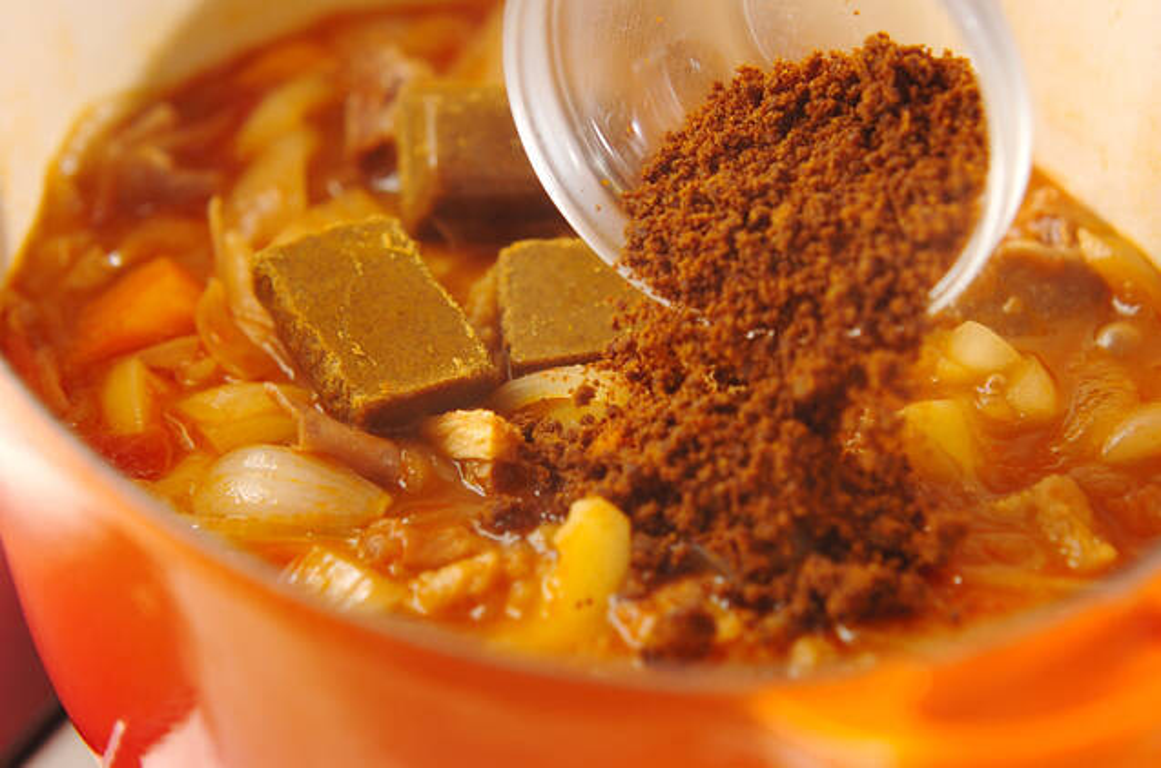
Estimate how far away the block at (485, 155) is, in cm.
69.5
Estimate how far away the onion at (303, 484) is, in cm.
63.5
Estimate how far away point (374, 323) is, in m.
0.653
